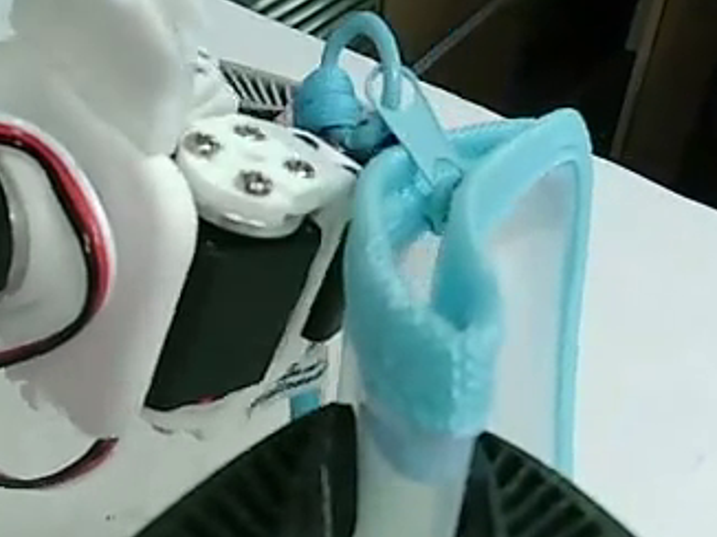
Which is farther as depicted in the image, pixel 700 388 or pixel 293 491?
pixel 700 388

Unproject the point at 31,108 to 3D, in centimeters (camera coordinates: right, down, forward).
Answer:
(-5.2, -2.5, 16.5)

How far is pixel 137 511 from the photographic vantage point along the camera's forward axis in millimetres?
356

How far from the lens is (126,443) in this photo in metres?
0.380

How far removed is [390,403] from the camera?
13.6 cm

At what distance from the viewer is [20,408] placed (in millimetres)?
391

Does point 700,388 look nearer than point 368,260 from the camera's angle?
No

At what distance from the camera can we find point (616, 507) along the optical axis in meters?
0.364

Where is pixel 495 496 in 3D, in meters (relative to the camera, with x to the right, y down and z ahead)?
(0.017, 0.028, 0.119)

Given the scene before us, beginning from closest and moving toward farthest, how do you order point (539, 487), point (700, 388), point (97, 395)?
point (539, 487), point (97, 395), point (700, 388)

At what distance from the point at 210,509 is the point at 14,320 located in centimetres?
7.2

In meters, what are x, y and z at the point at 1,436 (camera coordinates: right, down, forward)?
(-0.131, 0.063, 0.379)

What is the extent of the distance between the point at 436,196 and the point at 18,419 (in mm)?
277

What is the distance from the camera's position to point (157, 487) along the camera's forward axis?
1.194 feet

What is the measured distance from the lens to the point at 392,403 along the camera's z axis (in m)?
0.136

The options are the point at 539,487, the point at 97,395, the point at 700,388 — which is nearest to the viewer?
the point at 539,487

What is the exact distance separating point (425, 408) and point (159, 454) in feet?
0.854

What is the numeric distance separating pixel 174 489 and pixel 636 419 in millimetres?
185

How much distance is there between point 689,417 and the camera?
400 millimetres

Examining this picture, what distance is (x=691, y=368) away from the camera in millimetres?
420

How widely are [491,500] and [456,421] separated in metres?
0.015
